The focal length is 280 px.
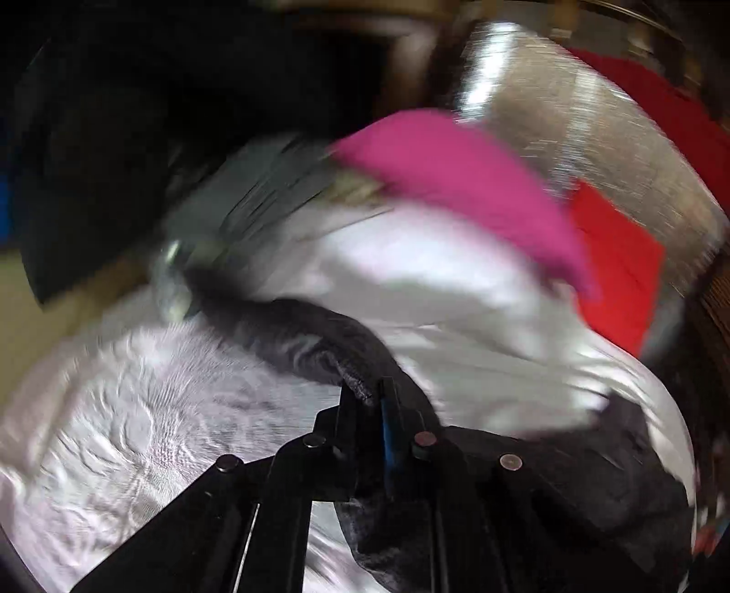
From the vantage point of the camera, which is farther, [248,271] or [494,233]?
[494,233]

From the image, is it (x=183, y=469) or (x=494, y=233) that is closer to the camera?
(x=183, y=469)

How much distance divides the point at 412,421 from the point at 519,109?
791 mm

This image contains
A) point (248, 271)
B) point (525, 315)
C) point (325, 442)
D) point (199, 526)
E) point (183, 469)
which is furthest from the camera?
point (525, 315)

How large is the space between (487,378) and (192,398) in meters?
0.249

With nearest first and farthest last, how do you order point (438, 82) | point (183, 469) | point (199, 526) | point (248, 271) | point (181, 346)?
point (199, 526) → point (183, 469) → point (181, 346) → point (248, 271) → point (438, 82)

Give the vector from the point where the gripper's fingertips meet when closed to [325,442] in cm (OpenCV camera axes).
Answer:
(-1.1, 0.3, -5.4)

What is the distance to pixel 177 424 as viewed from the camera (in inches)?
5.79

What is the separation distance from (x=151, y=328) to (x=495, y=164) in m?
0.380

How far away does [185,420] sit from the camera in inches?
5.96

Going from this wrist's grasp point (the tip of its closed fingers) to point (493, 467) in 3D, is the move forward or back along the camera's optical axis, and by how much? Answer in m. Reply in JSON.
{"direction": "back", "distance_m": 0.067}

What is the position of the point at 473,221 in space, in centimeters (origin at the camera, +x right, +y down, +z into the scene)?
(13.5, -11.3, 31.4)

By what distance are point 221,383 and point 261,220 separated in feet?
0.527

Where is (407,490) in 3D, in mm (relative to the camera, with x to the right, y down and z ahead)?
(12, 46, 62)

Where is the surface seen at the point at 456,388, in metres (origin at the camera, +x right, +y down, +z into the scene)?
(0.080, 0.065, 0.225)

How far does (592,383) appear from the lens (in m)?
0.266

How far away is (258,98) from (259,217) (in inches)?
5.11

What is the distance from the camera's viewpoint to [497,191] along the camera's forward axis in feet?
0.897

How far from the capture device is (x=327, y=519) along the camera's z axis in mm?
129

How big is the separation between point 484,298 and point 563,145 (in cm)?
60.5

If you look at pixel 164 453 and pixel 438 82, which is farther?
pixel 438 82

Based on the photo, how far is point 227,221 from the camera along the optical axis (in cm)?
21.8

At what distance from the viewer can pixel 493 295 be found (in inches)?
11.94

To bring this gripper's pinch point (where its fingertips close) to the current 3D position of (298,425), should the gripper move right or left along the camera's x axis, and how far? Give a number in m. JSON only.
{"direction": "left", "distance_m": 0.043}

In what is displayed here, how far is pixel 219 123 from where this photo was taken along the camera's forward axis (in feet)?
0.670

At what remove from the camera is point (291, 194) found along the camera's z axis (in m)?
0.273

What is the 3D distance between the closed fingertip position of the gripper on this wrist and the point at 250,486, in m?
0.076
